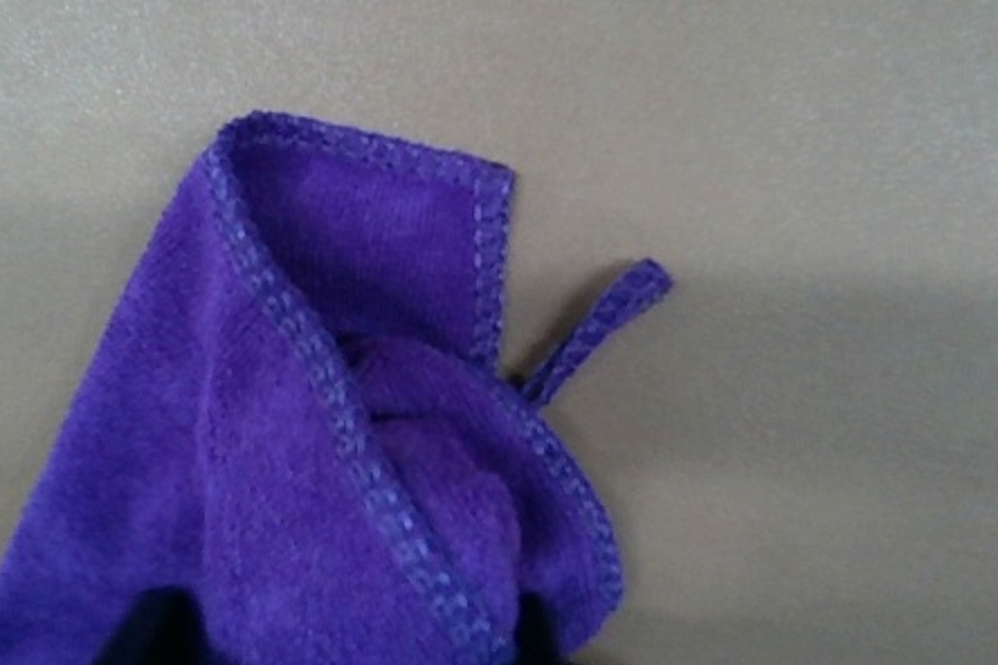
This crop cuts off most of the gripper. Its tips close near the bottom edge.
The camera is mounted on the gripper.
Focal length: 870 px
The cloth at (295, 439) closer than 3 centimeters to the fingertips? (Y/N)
N.
